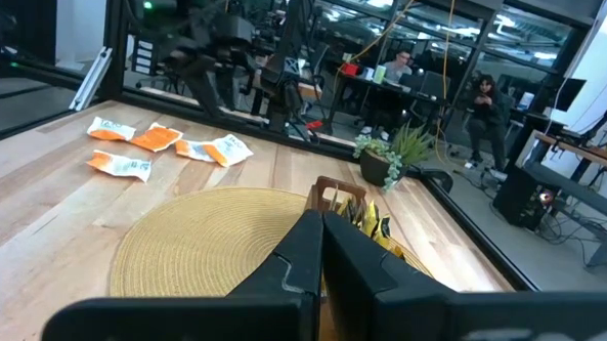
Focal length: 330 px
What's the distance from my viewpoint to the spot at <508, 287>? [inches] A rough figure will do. ~18 in
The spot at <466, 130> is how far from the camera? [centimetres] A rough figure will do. ~398 cm
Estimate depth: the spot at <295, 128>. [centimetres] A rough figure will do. ~77 cm
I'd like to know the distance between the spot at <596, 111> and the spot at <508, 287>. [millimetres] ~4183 mm
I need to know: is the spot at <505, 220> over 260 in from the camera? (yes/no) no
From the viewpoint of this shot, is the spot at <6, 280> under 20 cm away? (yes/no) no
